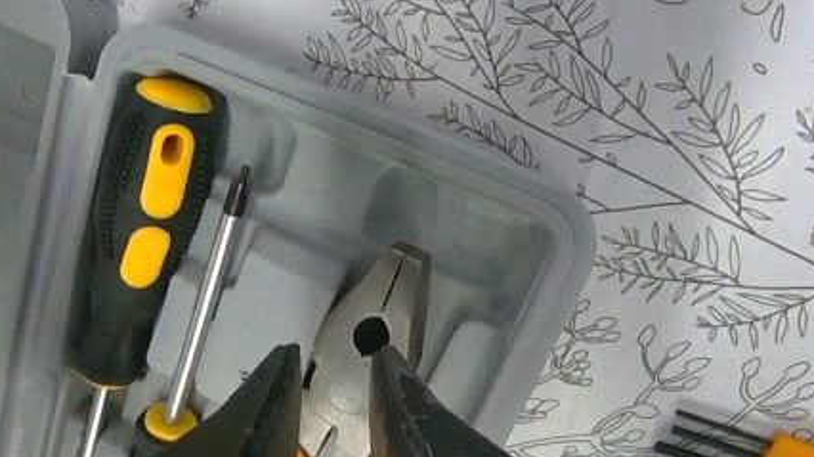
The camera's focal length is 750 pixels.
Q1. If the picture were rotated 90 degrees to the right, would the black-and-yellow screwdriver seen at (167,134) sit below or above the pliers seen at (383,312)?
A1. Above

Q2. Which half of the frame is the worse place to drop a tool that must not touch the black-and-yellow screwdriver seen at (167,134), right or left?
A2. Left

